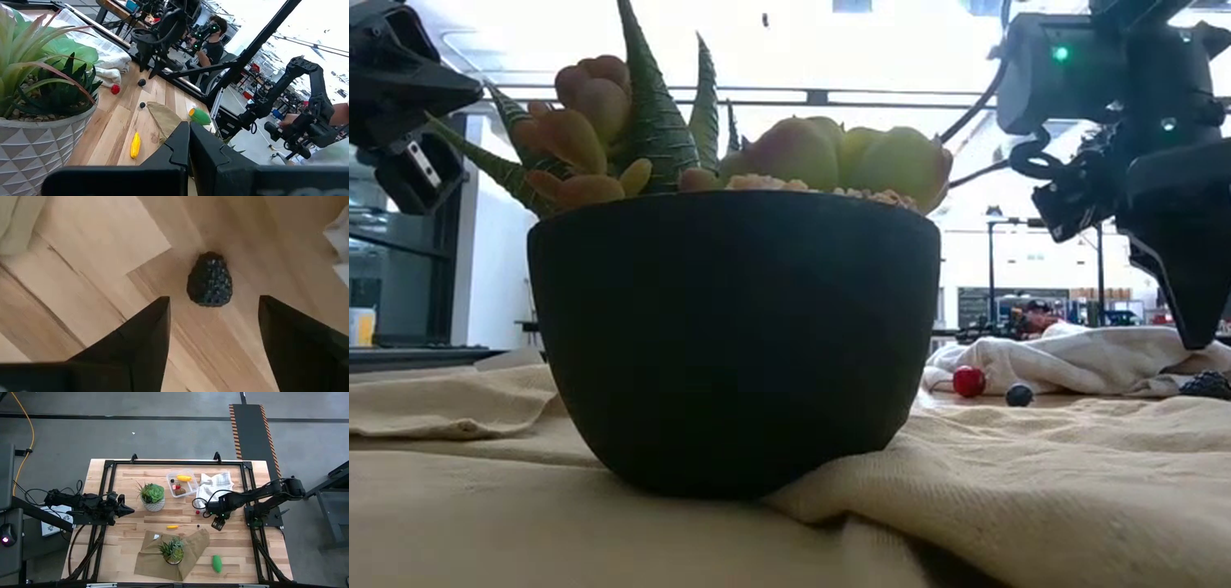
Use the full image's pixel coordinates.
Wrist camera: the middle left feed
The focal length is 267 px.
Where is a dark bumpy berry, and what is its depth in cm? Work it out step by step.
Pixel: (211, 279)
Edge pixels: (209, 251), (209, 306)
Span in the image = 306 - 251 = 55 px
Actual span ≈ 2.8 cm
Distance = focal length * actual span / span in the image = 267 * 2.8 / 55 = 13.6 cm
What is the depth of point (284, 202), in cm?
13.2
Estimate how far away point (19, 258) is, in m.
0.153
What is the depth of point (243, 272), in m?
0.150
